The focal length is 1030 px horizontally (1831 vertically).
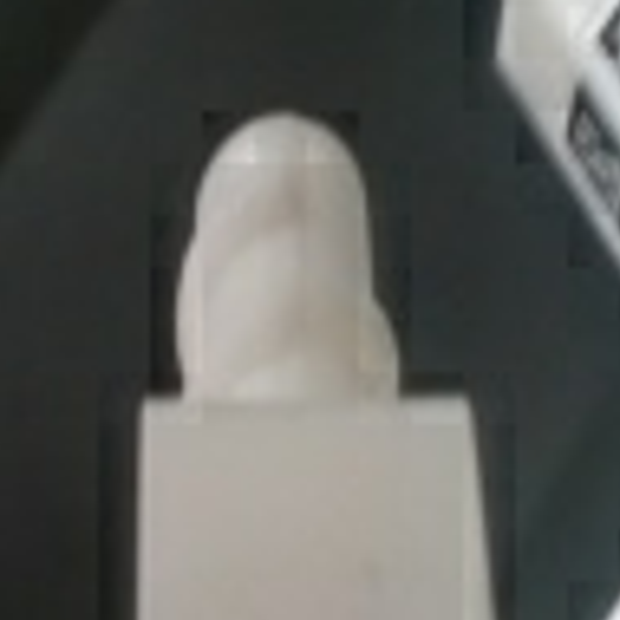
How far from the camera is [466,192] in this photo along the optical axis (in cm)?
26.3

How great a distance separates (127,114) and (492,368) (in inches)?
4.02

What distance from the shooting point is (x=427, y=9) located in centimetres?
27.4

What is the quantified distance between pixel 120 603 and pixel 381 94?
9.9 cm

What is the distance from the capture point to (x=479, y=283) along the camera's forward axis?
10.14 inches

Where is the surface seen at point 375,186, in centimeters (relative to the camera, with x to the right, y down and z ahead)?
(1.7, -1.8, 26.5)

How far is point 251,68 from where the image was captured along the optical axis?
27.4 centimetres

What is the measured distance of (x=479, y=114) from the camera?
26.7 centimetres

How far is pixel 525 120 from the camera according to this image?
26.6 cm

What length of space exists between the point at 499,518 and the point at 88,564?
10.0 centimetres

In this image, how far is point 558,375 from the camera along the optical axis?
252mm

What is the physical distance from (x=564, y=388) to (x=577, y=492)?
0.01 meters

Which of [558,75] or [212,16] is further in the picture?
[212,16]

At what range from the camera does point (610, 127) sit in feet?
0.78

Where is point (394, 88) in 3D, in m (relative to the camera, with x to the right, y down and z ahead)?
(0.022, -0.032, 0.270)

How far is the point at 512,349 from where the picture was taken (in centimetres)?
25.4

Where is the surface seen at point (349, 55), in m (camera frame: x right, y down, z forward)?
(0.010, -0.037, 0.273)

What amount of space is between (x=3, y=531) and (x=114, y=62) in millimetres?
76
